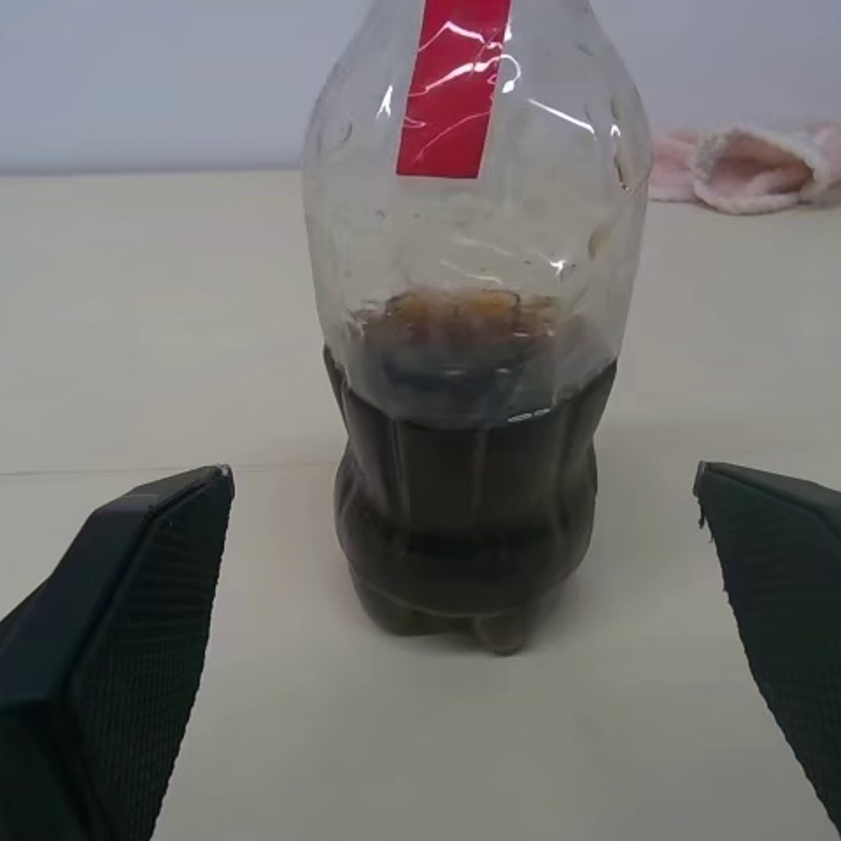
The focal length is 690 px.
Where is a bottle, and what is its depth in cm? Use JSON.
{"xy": [477, 144], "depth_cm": 10.6}
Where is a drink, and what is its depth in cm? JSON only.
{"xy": [463, 521], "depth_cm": 14.6}
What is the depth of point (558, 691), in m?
0.155
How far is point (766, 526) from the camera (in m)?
0.084
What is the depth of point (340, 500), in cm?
17.0
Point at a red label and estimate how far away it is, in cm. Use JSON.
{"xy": [451, 97], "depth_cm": 10.3}
